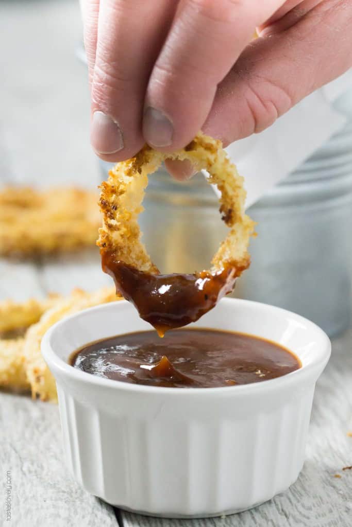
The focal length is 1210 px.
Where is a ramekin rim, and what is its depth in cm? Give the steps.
Position in the image: (193, 392)
Edges: (45, 358), (325, 363)
Size in the image = sqrt((325 - 45)^2 + (363 - 358)^2) = 280 px
Real size: about 7.7 cm
Depth = focal length * real size / size in the image = 1210 * 7.7 / 280 = 33.3 cm
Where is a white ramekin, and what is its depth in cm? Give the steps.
Position in the image: (185, 420)
Edges: (63, 422), (309, 414)
Size in the image = sqrt((309 - 63)^2 + (422 - 414)^2) = 246 px
Real size: about 6.8 cm
Depth = focal length * real size / size in the image = 1210 * 6.8 / 246 = 33.4 cm
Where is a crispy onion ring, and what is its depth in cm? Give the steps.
Position in the image: (136, 253)
Edges: (162, 334), (178, 151)
Size in the image = sqrt((178 - 162)^2 + (334 - 151)^2) = 184 px
Real size: about 5.3 cm
Depth = focal length * real size / size in the image = 1210 * 5.3 / 184 = 34.9 cm
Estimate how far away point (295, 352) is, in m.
0.365
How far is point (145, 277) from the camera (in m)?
0.349
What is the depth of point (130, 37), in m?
0.322
